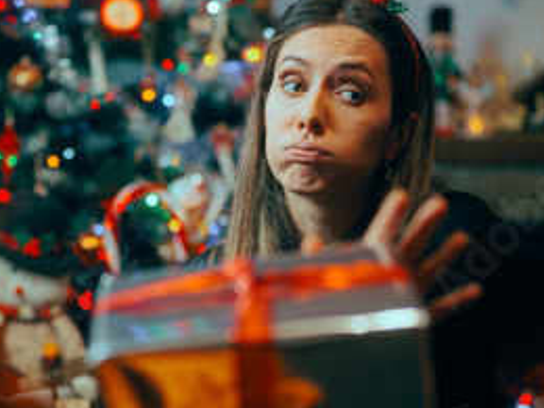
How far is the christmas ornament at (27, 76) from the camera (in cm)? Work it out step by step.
Opposite edges: (25, 56), (25, 92)
True span ~ 14.4 cm
Span in pixels = 92 - 56 = 36 px
Focal length ~ 820 px
Depth = focal length * true span / span in pixels = 820 * 14.4 / 36 = 328.0 cm
